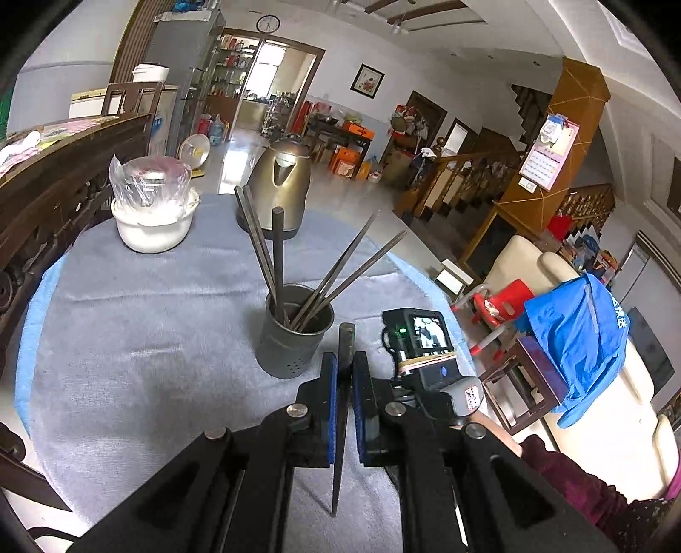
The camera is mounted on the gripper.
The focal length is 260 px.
What's the depth of the metal kettle in this frame, in m? Don't guess: give 'n/a' if it isn't shown.
0.50
Do you see a covered white bowl anywhere? True or false?
True.
Find the utensil holder. Give the pixel, then the depth in m. Don't guess: give 'n/a' if it isn't shown.
294,339, 0.26 metres
Locate a grey tablecloth and estimate the distance from the camera (m). Don't guess: give 'n/a' if it isn't shown.
140,331, 0.27 metres
